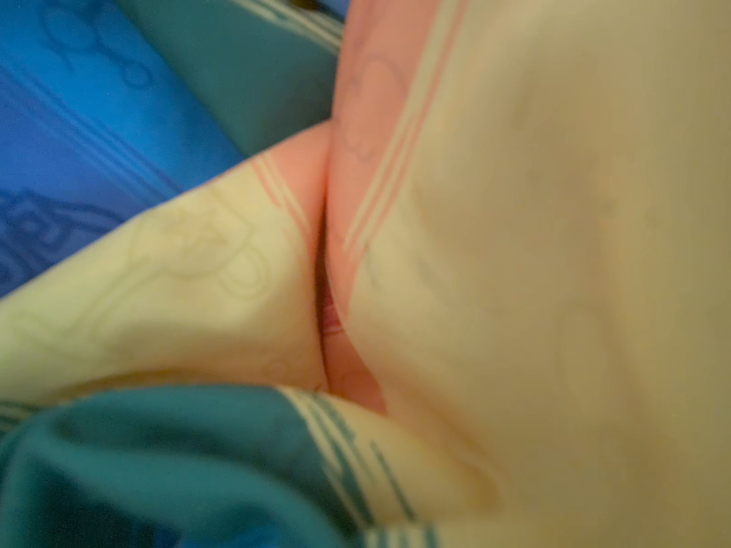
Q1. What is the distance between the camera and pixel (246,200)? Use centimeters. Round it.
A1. 8 cm

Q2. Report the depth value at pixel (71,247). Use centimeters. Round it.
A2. 6 cm

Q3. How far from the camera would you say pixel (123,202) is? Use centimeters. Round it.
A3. 7 cm

